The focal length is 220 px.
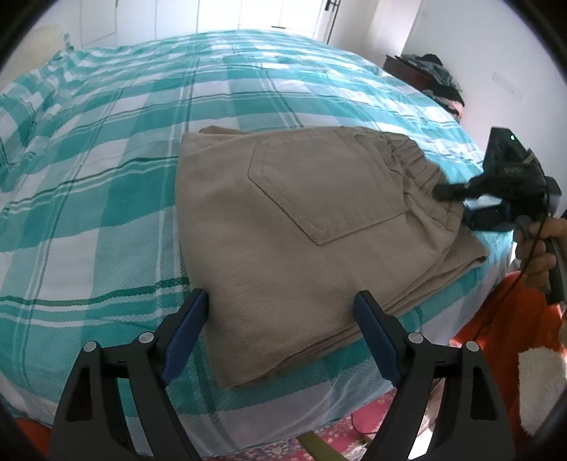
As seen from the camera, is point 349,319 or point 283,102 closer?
point 349,319

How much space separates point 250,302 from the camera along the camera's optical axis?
0.369ft

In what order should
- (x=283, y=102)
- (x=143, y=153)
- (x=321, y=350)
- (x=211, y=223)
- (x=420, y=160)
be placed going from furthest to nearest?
(x=283, y=102)
(x=143, y=153)
(x=420, y=160)
(x=211, y=223)
(x=321, y=350)

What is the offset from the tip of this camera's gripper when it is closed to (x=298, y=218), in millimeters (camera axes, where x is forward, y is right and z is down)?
(14, 12, -46)

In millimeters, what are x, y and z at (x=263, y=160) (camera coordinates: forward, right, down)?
(168, -14, -60)

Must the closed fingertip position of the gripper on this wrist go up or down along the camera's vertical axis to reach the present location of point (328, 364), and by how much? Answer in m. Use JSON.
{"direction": "down", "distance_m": 0.045}

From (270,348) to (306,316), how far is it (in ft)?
0.09

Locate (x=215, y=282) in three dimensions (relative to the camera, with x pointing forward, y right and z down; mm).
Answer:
(117, -37, 26)

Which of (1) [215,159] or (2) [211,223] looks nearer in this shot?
(2) [211,223]

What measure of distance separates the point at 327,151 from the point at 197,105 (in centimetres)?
26.4

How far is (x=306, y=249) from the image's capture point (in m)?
0.14

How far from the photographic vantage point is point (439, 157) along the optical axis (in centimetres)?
35.3

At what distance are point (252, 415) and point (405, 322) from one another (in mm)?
124

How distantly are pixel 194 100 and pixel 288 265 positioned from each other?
35.5cm

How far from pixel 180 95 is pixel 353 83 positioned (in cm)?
46.5

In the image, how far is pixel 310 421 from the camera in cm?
11.9

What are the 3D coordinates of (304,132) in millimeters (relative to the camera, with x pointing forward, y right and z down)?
(195, 23, -99)

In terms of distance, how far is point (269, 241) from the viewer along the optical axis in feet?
0.44

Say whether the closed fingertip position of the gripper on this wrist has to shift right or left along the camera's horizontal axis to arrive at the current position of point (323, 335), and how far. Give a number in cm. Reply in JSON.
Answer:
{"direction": "right", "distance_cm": 2.4}

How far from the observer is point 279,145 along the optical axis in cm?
18.0

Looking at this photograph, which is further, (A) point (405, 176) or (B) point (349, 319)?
(A) point (405, 176)

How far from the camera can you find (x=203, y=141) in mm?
189

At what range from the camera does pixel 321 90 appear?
1.326 ft

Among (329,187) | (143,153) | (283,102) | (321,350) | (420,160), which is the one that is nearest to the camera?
(321,350)

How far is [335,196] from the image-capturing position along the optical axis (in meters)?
0.16

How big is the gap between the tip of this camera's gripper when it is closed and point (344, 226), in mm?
63
